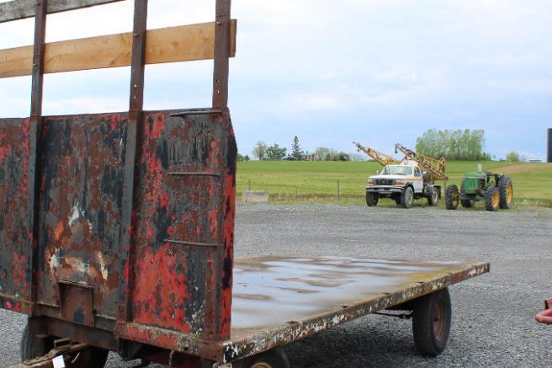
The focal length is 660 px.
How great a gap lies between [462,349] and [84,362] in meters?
3.37

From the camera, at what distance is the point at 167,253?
3.48 m

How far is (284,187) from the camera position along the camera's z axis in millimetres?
47226

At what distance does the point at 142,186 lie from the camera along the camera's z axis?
360 centimetres

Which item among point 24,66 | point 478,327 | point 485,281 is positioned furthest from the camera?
point 485,281

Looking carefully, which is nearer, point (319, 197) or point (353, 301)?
point (353, 301)

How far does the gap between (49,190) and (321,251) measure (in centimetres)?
936

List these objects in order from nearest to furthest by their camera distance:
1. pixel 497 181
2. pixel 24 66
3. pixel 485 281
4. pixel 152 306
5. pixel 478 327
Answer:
pixel 152 306
pixel 24 66
pixel 478 327
pixel 485 281
pixel 497 181

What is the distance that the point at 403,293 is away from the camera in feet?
15.8

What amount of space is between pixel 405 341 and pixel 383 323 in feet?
2.56

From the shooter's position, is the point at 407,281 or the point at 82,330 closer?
the point at 82,330

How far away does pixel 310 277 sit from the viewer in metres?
5.81

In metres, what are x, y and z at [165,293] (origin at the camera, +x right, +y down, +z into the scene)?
(-0.58, 0.58, 3.47)

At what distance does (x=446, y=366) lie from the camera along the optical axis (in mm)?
5494

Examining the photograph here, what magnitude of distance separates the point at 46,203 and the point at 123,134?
76 centimetres

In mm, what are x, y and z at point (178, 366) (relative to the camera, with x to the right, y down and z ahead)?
(-540, 1015, 3652)

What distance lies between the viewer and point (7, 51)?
4.30 m

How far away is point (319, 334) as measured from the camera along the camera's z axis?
6540 millimetres

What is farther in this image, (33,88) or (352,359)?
(352,359)

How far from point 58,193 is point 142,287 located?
90cm

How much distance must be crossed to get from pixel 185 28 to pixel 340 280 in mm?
2855

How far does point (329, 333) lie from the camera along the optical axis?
6.60 m

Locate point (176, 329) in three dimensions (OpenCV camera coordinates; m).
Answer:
(-0.52, 0.76, 3.43)
